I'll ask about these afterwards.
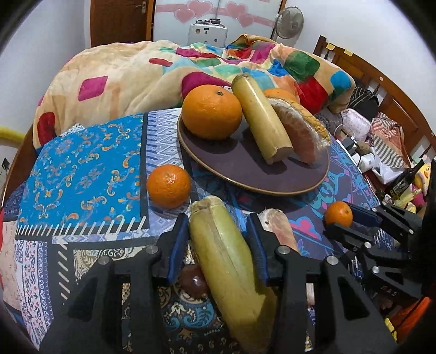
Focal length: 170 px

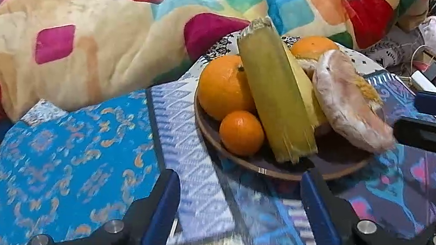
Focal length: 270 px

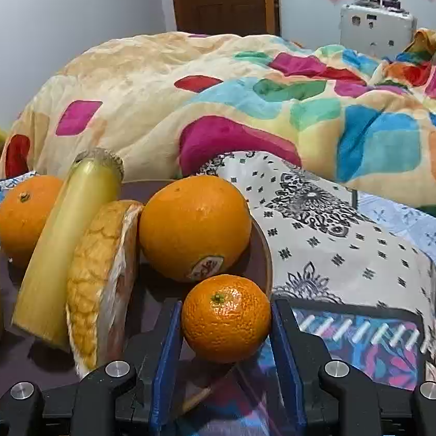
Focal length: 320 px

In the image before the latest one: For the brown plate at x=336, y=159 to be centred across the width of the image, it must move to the left.
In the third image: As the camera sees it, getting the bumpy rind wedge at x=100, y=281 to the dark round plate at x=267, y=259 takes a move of 7 centimeters right, 0 centimeters up and 5 centimeters forward.
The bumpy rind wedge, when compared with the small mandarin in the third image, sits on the left.
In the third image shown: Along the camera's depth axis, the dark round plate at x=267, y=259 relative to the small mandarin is farther.
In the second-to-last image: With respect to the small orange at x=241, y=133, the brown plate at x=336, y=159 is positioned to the right in the frame.
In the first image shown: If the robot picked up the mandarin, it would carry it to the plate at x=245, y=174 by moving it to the right in the frame.
